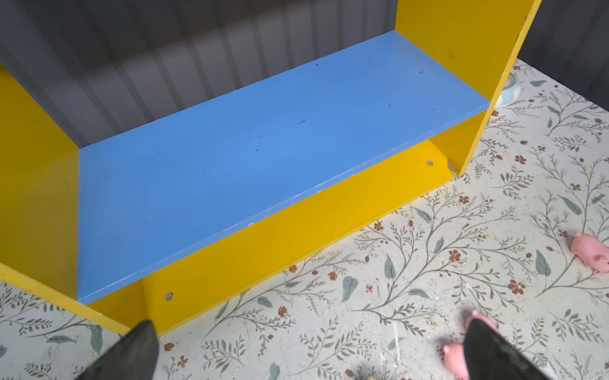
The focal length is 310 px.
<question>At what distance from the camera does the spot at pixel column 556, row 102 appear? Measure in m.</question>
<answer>About 0.551 meters</answer>
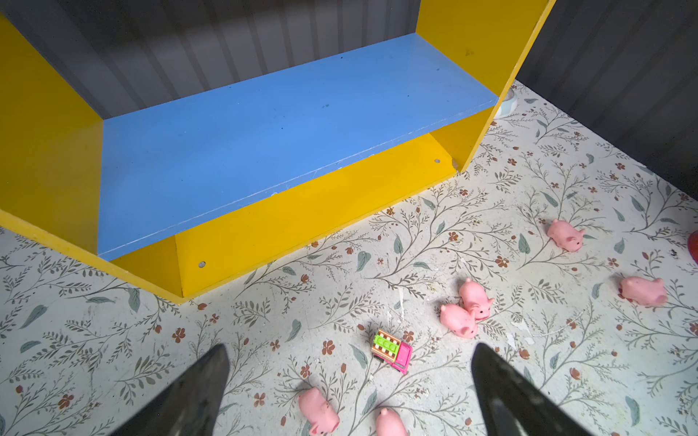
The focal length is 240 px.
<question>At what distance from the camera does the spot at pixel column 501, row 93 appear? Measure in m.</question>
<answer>About 0.333 meters</answer>
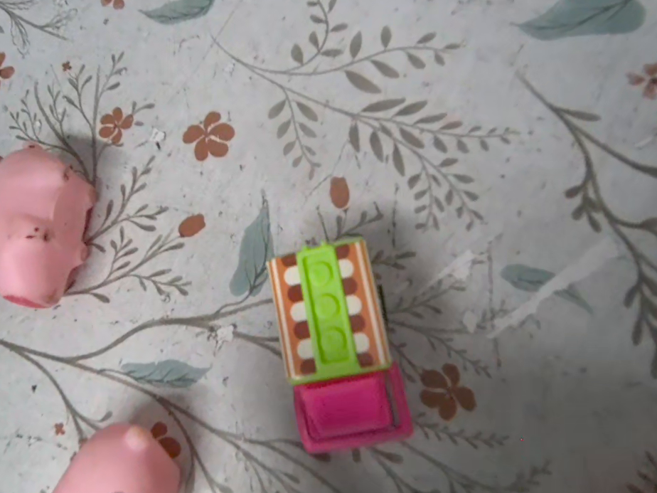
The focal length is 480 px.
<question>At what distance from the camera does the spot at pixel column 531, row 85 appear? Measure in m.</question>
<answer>About 0.153 meters</answer>
